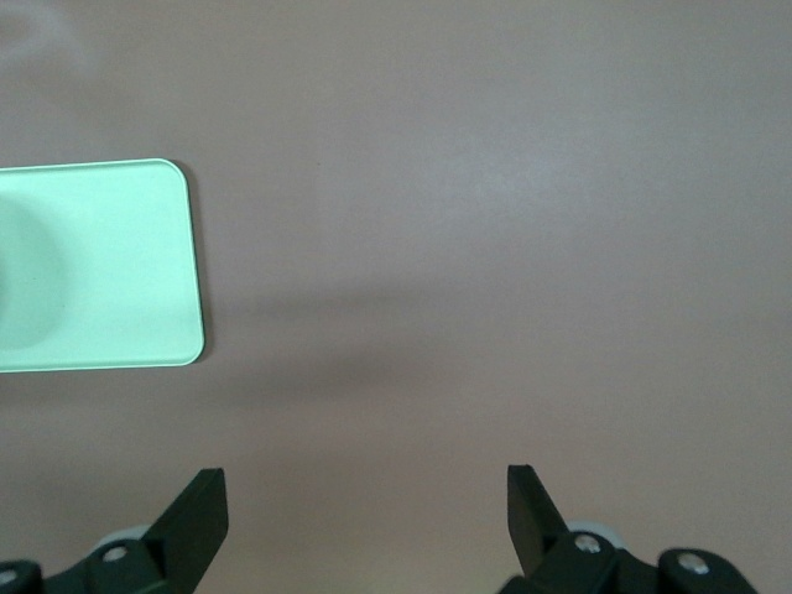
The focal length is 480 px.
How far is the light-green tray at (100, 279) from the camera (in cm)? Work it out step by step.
Real size ≈ 26.8 cm
Edges: (94, 163), (102, 367)
Size in pixels = √((102 - 94)² + (367 - 163)²) = 204 px
Distance from the camera = focal length × real size / size in pixels = 480 × 26.8 / 204 = 63.1 cm
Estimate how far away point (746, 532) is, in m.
0.63
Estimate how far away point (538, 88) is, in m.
0.56
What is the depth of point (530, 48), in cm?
55.6
